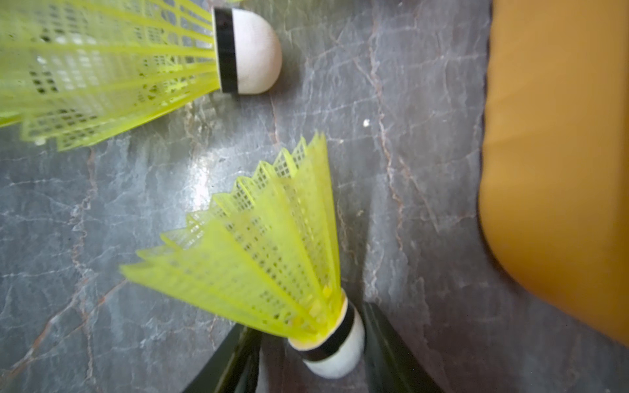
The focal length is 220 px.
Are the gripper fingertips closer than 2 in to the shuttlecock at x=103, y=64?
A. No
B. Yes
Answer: A.
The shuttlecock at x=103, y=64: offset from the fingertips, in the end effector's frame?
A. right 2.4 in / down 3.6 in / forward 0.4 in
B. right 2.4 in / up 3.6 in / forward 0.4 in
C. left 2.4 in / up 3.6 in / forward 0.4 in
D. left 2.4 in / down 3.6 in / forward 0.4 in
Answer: C.
